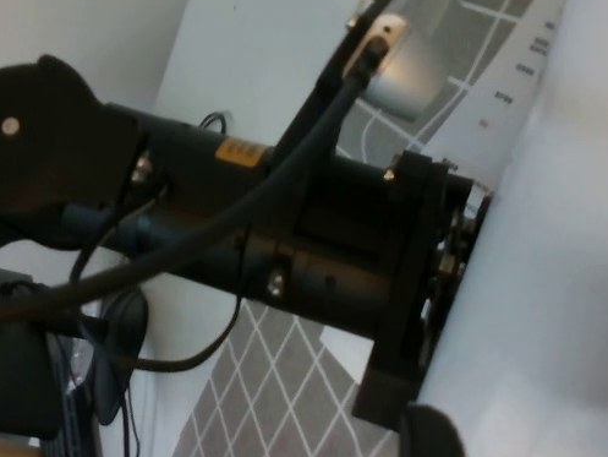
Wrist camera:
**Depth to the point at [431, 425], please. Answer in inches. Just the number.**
4.2

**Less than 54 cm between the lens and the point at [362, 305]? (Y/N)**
Y

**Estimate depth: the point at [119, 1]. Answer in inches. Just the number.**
43.8

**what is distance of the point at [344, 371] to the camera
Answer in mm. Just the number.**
451

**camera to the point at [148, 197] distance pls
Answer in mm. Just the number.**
253

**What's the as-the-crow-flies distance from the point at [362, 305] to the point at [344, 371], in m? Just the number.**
0.219

